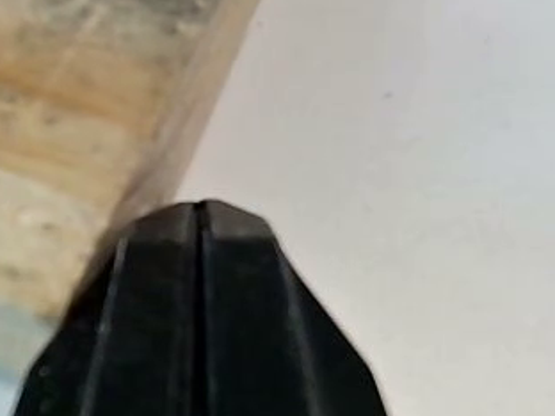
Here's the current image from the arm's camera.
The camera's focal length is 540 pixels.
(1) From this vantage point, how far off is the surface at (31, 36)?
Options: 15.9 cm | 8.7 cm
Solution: 8.7 cm
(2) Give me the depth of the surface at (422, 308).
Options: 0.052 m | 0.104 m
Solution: 0.104 m
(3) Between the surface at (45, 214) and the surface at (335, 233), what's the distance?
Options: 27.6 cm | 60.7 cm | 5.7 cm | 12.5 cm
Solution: 5.7 cm
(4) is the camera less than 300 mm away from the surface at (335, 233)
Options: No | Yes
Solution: Yes
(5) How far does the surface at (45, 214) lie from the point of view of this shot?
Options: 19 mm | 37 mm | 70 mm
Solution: 70 mm
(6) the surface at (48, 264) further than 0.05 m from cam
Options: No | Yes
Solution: Yes
